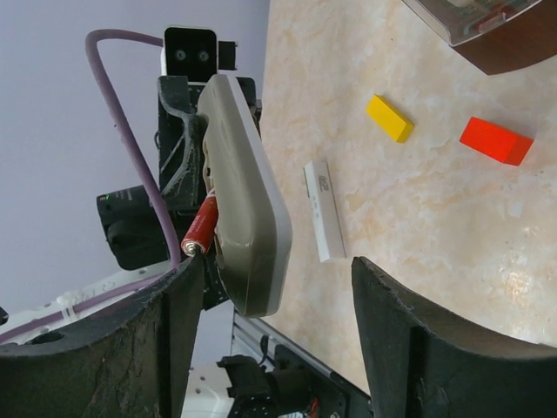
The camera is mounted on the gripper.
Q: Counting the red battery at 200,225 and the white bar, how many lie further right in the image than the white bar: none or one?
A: None.
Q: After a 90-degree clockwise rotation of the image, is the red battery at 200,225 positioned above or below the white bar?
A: Above.
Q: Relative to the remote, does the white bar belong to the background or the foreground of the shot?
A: The background.
